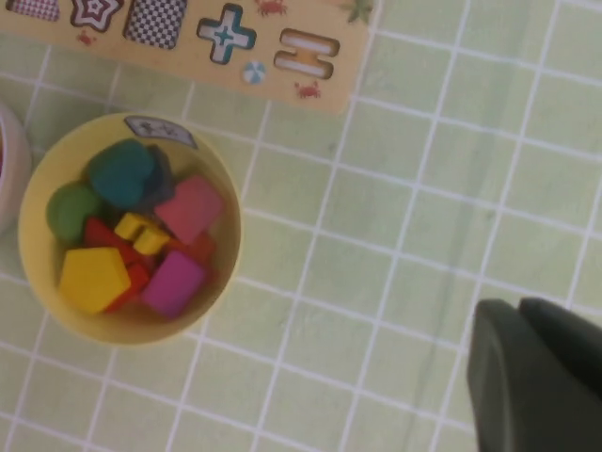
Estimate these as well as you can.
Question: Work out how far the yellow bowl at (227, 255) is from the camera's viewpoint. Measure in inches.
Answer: About 13.3 inches from the camera.

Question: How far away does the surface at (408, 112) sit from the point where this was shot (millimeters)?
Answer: That's 333 millimeters.

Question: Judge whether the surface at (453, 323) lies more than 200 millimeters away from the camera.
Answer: yep

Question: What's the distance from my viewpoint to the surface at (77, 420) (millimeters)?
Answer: Close to 349 millimeters.

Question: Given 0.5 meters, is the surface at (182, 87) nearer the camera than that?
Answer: yep

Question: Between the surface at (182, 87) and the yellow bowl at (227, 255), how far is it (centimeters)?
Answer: Just about 10.8 centimeters.

